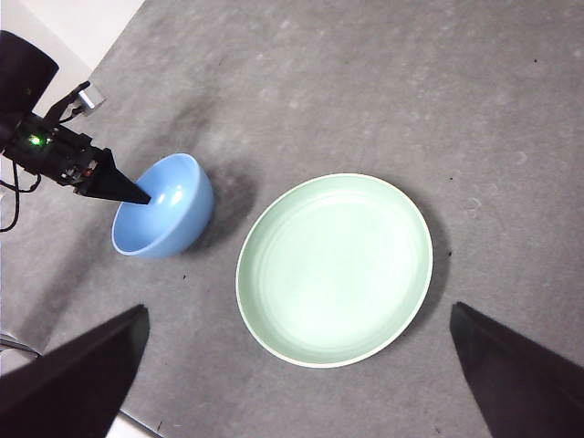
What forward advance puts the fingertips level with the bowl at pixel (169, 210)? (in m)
In the gripper's forward direction, the gap from the tips to the bowl at pixel (169, 210) measures 0.390 meters.
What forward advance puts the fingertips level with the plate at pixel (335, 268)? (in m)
In the gripper's forward direction, the gap from the tips to the plate at pixel (335, 268) measures 0.259 meters.
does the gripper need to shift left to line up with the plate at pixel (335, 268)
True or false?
false
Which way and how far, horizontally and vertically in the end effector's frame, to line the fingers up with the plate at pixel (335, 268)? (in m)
The sideways and vertical offset from the gripper's axis to the plate at pixel (335, 268) is 0.036 meters right and 0.123 meters down.
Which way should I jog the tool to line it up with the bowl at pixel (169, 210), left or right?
From the hand's current position, the bowl at pixel (169, 210) is to the left.
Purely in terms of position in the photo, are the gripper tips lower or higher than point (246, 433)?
In the photo, the gripper tips appear higher than point (246, 433).
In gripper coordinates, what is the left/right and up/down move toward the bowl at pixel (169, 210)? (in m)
To line the gripper up with the bowl at pixel (169, 210) in its own frame, it should move 0.166 meters left and 0.109 meters down.
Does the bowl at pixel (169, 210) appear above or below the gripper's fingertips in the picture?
In the picture, the bowl at pixel (169, 210) is above the gripper's fingertips.
